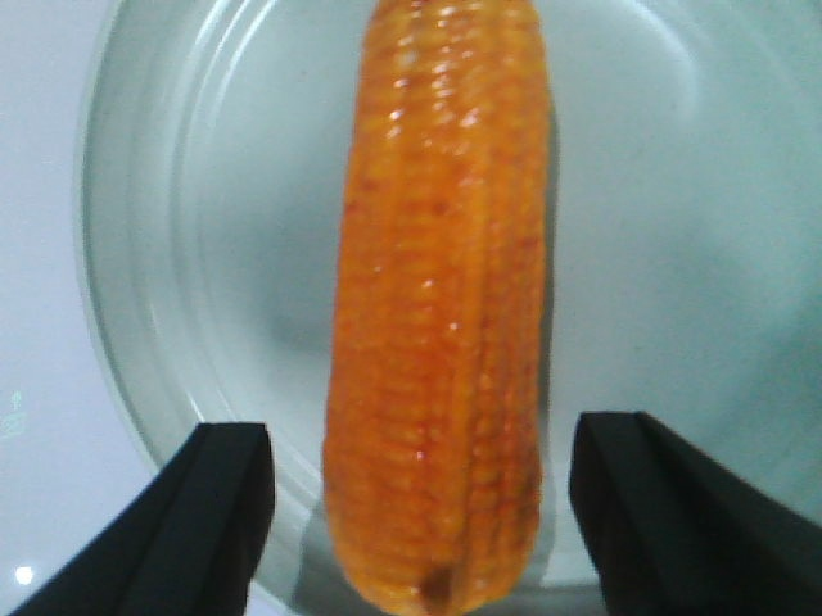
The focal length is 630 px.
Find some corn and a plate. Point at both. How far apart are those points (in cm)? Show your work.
Corn: pixel (432, 449), depth ≈ 11.4 cm
Plate: pixel (689, 170), depth ≈ 13.3 cm
Difference in the image plane ≈ 7.7 cm
Depth difference = 13.3 − 11.4 = 1.9 cm
Distance = √(difference in the image plane² + depth difference²) = √(7.7² + 1.9²) = 7.9 cm
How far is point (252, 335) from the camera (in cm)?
16.9
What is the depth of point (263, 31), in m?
0.155
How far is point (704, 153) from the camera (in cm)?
13.2
